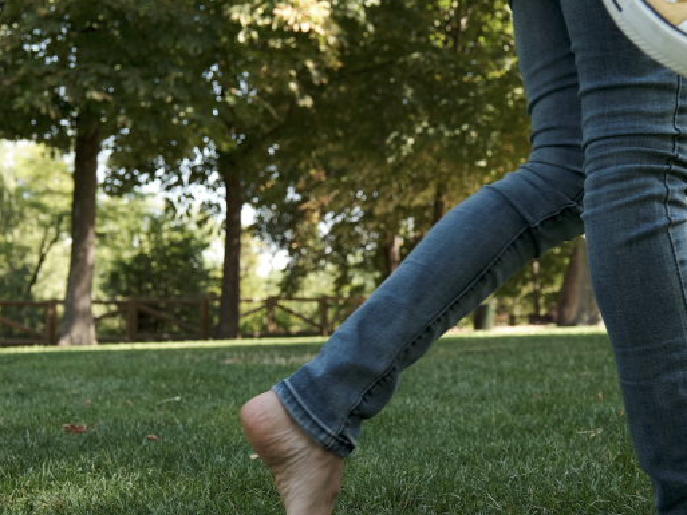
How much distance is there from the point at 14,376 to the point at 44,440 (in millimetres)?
3068

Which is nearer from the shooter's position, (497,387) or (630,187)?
(630,187)

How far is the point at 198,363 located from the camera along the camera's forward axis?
7.17 metres

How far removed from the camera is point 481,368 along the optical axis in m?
6.22

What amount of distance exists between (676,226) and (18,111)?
12.6 meters

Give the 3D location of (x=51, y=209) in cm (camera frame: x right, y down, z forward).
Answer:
(-1141, -190, 3471)

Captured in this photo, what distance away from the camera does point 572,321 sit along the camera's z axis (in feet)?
71.4

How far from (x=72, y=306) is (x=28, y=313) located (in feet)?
31.9

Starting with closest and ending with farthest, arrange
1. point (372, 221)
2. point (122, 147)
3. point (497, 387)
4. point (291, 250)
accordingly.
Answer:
point (497, 387), point (122, 147), point (372, 221), point (291, 250)

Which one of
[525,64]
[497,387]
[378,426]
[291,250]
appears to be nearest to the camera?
[525,64]

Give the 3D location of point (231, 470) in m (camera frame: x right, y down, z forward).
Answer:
(-0.31, 0.59, 2.43)

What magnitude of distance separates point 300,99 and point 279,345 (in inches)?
162

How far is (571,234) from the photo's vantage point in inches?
66.7

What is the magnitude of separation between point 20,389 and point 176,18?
7884 mm

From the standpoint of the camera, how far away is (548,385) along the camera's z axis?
4.73 metres

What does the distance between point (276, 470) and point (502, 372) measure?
14.5 feet

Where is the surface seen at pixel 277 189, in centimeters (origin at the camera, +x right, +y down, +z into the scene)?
(-151, -159, 2030)

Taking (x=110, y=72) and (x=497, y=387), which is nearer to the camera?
(x=497, y=387)

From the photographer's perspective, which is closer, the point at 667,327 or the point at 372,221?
the point at 667,327

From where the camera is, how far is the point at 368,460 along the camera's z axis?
2.55 m

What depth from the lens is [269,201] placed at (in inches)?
828

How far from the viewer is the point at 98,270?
38461 mm

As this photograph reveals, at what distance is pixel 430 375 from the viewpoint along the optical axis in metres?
5.60
